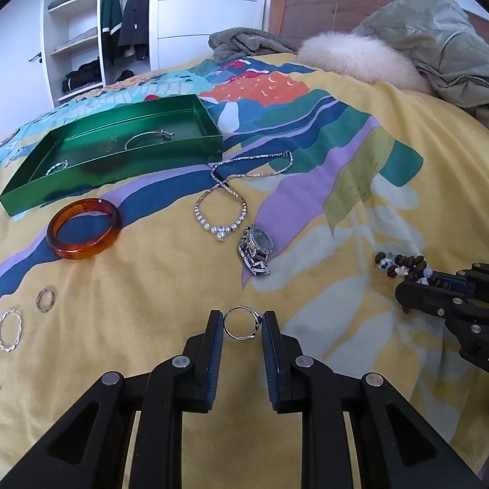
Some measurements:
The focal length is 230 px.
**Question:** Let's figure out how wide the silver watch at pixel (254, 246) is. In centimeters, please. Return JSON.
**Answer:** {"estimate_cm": 2.4}

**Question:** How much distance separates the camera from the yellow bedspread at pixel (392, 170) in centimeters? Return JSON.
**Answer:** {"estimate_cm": 19.5}

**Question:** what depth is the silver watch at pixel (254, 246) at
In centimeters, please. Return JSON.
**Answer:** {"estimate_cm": 17.0}

